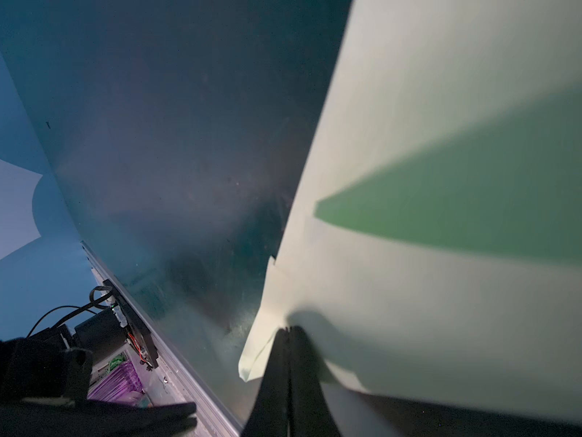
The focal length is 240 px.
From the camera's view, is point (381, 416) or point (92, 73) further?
point (92, 73)

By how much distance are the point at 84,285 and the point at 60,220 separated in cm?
17.0

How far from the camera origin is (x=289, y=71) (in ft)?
0.178

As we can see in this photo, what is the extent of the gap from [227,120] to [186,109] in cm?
2.3

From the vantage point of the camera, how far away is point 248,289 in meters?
0.108

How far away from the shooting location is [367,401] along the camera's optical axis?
8.3 cm

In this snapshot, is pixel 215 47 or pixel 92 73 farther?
pixel 92 73

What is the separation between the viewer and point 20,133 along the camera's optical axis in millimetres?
456

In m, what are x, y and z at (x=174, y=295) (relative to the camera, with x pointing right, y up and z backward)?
(-0.090, -0.055, -0.189)

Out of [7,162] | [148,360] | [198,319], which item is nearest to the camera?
[198,319]

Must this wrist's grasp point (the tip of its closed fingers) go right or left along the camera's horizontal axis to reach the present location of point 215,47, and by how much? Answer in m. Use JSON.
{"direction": "left", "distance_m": 0.017}

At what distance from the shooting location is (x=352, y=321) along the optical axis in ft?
0.241

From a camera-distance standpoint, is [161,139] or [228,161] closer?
[228,161]

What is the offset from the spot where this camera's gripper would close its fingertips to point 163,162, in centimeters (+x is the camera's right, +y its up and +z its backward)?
(-5.7, 7.0, -1.6)

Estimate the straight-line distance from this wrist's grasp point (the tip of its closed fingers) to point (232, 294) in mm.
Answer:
36

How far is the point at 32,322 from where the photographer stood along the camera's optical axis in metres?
0.551

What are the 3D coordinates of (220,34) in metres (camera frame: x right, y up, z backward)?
(-0.019, 0.046, -0.062)

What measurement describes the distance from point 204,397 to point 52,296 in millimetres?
580

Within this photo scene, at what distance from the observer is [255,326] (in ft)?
0.380

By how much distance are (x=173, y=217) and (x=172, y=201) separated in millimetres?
13

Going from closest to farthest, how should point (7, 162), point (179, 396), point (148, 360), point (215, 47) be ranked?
point (215, 47) < point (179, 396) < point (148, 360) < point (7, 162)

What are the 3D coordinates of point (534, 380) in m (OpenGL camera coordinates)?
(0.046, -0.029, -0.049)

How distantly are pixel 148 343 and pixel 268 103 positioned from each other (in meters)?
0.376

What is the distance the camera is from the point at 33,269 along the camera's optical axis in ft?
1.724

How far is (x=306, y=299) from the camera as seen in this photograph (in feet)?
0.276

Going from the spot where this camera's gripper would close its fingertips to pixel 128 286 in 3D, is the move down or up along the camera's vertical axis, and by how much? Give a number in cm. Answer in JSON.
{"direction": "down", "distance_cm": 3.7}

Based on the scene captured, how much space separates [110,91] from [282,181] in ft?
0.396
